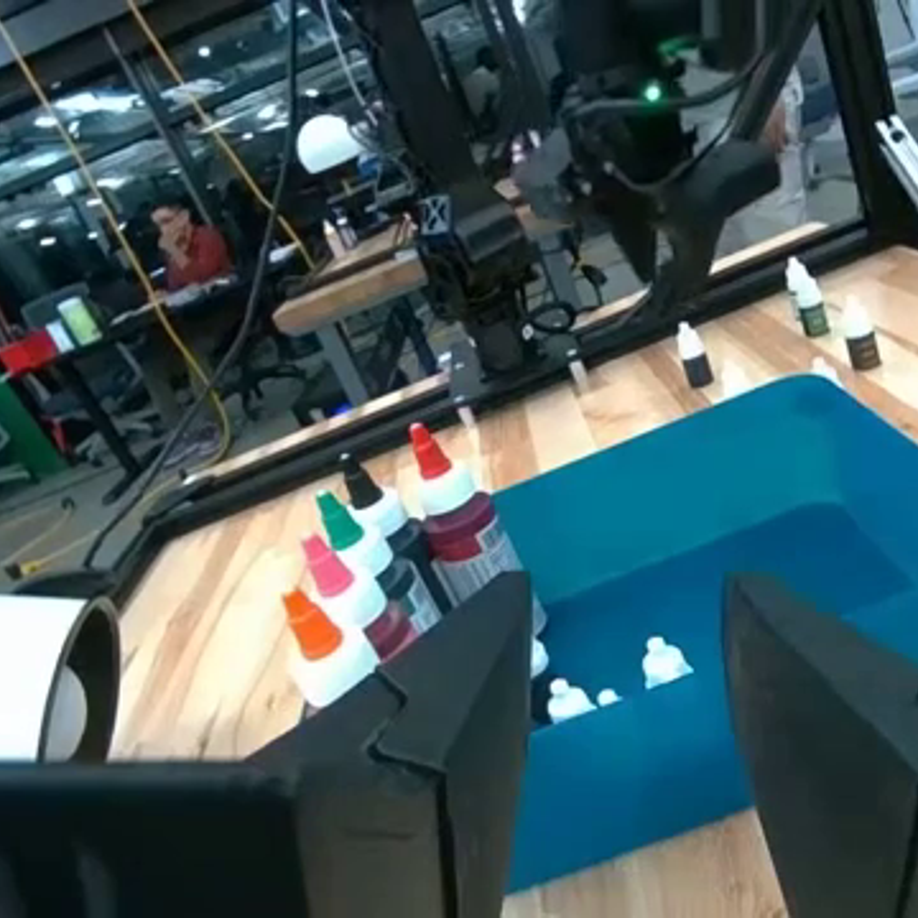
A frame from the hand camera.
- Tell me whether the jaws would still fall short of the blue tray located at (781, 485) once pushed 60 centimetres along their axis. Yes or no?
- no
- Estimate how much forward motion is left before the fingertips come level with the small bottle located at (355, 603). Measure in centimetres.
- 16.8 centimetres ahead.
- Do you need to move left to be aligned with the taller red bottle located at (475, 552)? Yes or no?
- yes
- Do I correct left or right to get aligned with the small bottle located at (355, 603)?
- Pretty sure it's left.
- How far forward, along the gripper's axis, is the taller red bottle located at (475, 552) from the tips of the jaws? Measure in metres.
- Approximately 0.217 metres.
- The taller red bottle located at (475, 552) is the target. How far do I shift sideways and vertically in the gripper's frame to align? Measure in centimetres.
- Shift 4.5 centimetres to the left and 9.6 centimetres down.
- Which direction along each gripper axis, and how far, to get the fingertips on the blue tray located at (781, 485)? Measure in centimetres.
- The TCP reaches the blue tray located at (781, 485) after a tool-frame translation of 10.5 centimetres to the right, 9.9 centimetres down and 30.2 centimetres forward.
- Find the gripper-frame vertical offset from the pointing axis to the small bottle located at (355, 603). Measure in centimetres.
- In the tool frame, the vertical correction needed to align with the small bottle located at (355, 603) is 9.3 centimetres down.
